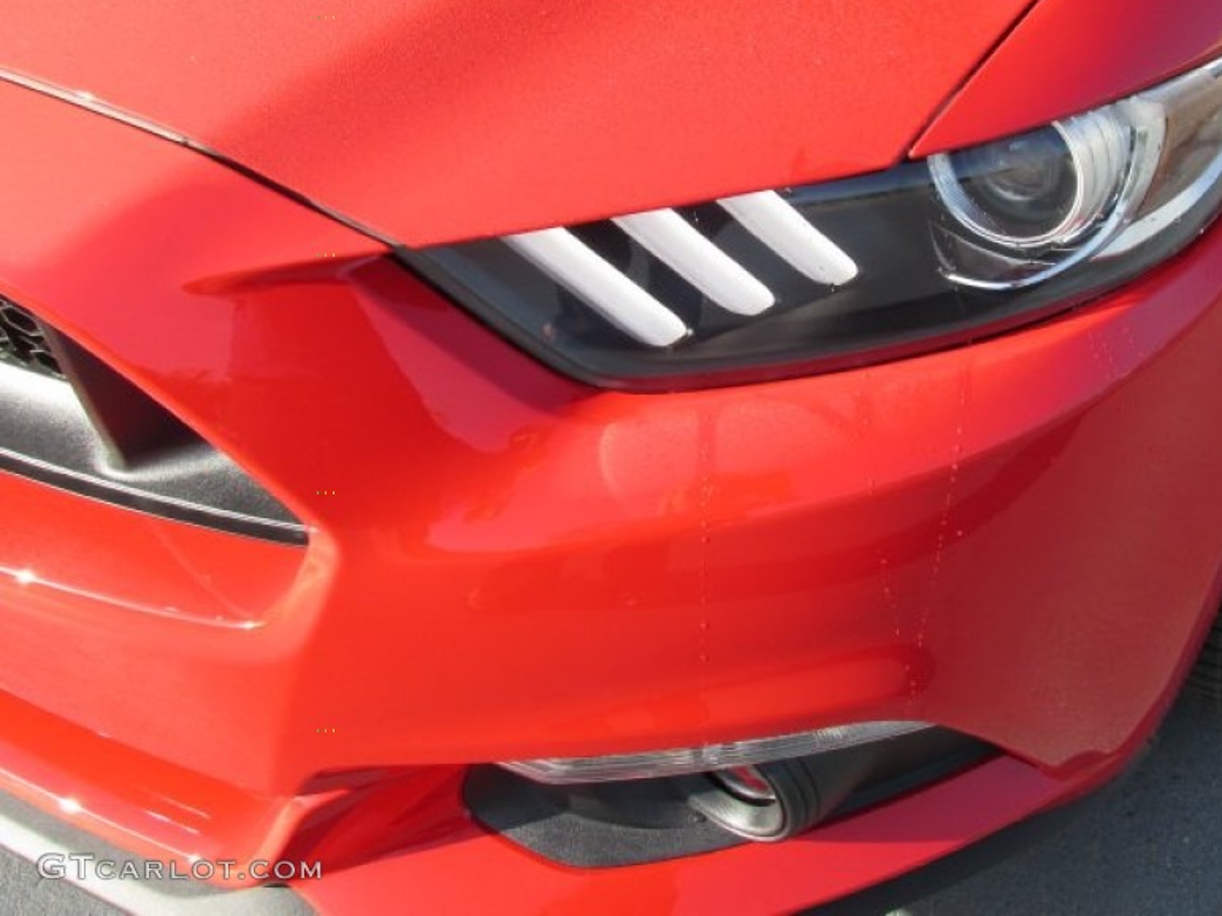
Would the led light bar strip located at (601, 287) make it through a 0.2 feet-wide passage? Yes.
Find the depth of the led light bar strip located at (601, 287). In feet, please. 5
